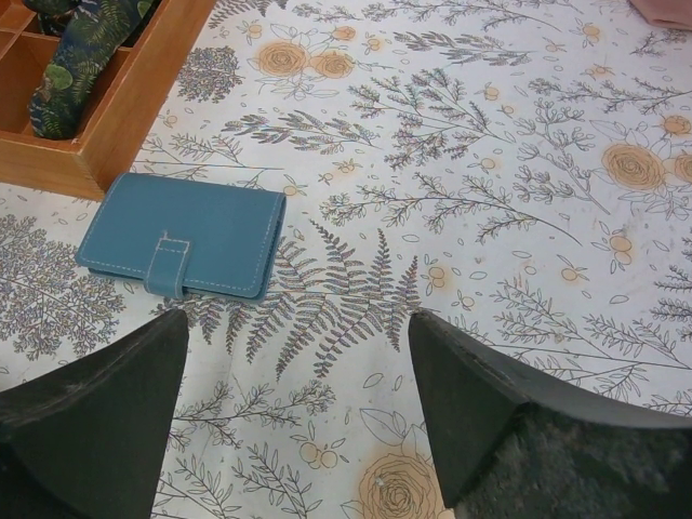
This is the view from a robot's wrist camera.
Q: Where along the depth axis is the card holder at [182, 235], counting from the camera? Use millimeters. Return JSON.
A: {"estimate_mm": 263}
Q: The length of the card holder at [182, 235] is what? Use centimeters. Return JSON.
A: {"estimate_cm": 10.7}
